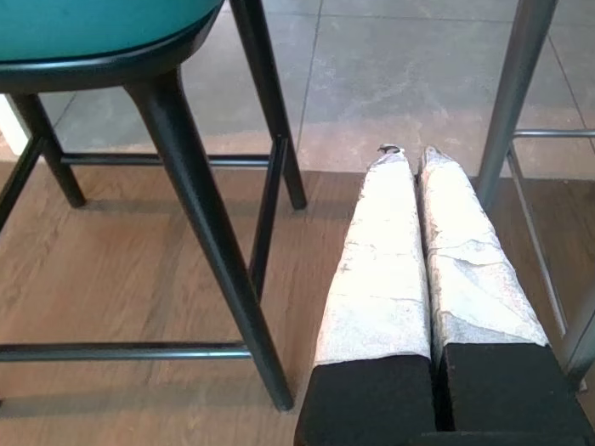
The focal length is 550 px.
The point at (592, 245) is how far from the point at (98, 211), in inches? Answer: I'd say 34.6 inches.
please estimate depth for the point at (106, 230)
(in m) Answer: I'd estimate 1.003 meters.
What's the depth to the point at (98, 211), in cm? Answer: 103.4 centimeters, roughly.
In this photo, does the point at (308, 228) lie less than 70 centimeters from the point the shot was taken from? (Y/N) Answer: N
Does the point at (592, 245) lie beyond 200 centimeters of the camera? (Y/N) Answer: N
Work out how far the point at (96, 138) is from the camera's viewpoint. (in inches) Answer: It's roughly 45.9 inches from the lens.
